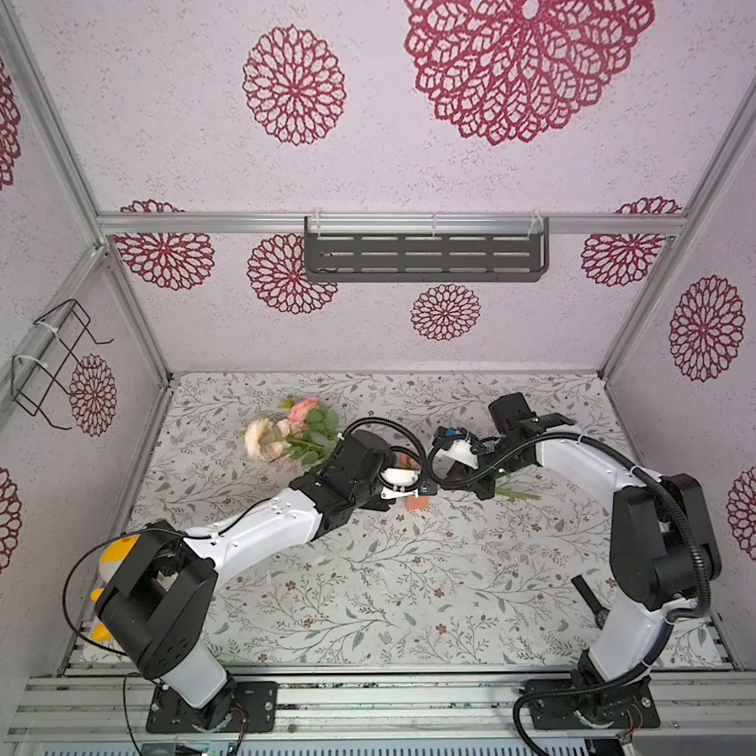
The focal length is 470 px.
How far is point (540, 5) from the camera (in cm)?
70.3
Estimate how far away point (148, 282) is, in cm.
106.2
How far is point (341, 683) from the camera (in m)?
0.785
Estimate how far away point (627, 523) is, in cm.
50.9
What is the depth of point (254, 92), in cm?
78.5
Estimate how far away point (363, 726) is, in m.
0.751
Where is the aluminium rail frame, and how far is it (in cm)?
(55, 714), 76.4 cm
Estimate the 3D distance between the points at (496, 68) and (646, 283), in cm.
58.5
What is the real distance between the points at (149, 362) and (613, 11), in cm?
115.8
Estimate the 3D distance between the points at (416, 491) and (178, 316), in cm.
75.6
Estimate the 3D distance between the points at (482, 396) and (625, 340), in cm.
38.1
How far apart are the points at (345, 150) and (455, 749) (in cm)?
102.4
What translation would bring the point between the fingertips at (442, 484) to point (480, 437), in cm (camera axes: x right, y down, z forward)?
5.4, -9.5, -8.3
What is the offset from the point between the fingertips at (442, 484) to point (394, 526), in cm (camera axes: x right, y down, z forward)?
-9.2, 9.3, 4.7
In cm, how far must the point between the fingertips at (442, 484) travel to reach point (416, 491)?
18.9
